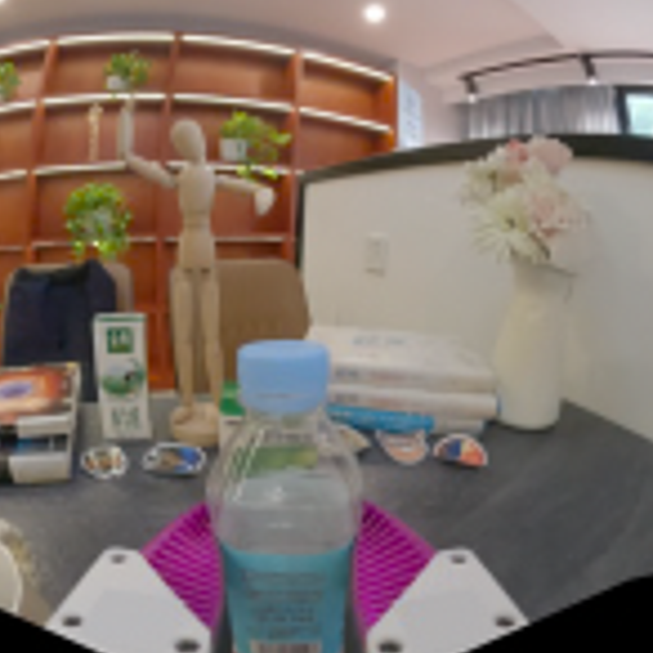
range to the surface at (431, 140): 2616 mm.
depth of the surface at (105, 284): 814 mm.
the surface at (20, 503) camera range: 224 mm.
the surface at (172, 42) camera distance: 1742 mm.
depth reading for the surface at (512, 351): 451 mm.
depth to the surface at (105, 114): 1812 mm.
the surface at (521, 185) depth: 421 mm.
